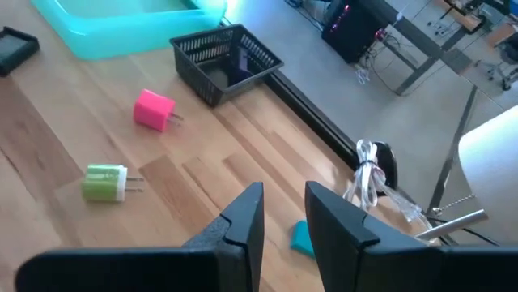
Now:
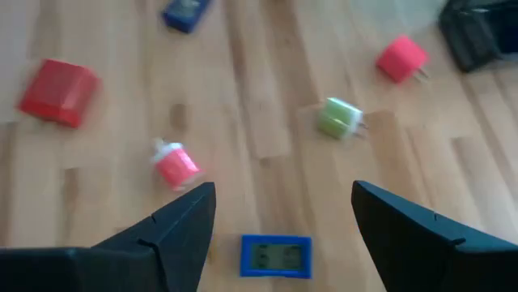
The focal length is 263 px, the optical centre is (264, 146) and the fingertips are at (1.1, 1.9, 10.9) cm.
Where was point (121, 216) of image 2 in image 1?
out of view
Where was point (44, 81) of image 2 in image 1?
out of view
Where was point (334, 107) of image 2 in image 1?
[96, 173]
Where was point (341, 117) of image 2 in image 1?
[106, 180]
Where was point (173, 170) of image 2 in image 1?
out of view
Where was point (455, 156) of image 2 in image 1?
[231, 172]
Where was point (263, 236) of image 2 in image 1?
out of view
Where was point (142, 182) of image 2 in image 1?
out of view
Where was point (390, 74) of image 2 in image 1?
[150, 125]
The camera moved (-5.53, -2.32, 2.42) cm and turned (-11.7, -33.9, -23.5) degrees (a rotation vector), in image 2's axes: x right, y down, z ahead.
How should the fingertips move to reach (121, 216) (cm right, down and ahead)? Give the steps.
Match in image 1: out of view, so can't triangulate
Depth ≈ 24.0 cm
Right of the camera = (x - centre x) × depth / focal length = (121 - 264) × 24.0 / 263 = -13.0 cm
Down from the camera = (y - centre y) × depth / focal length = (216 - 146) × 24.0 / 263 = 6.4 cm
Offset = (right, down, depth) - fingertips = (-13.0, 6.4, 24.0) - (1.1, 1.9, 10.9) = (-14.1, 4.5, 13.1) cm
Between the fingers? no
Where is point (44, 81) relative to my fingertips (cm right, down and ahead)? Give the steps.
Match in image 1: out of view, so can't triangulate
Depth ≈ 24.1 cm
Right of the camera ≈ -20.5 cm
Down from the camera ≈ -6.0 cm
Offset = (right, down, depth) - fingertips = (-20.5, -6.0, 24.1) - (1.1, 1.9, 10.9) = (-21.6, -7.9, 13.2) cm
Between the fingers? no
